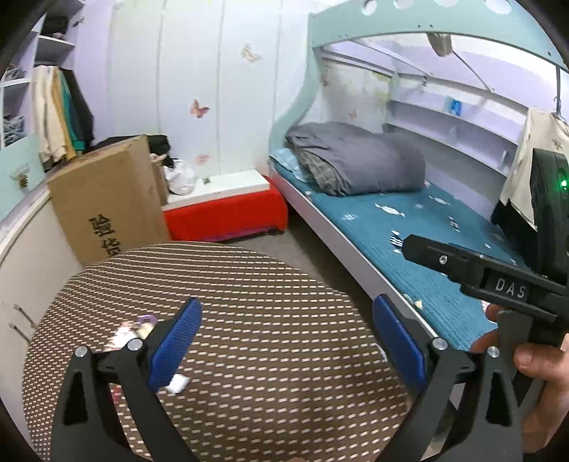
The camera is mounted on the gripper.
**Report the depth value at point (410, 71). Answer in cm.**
about 125.8 cm

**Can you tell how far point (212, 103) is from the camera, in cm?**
about 118.2 cm

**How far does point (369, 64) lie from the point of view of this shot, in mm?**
about 1319 mm

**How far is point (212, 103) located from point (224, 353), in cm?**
about 145.8 cm

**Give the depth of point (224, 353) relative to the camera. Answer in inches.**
about 8.5 in

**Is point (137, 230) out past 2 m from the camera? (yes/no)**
no

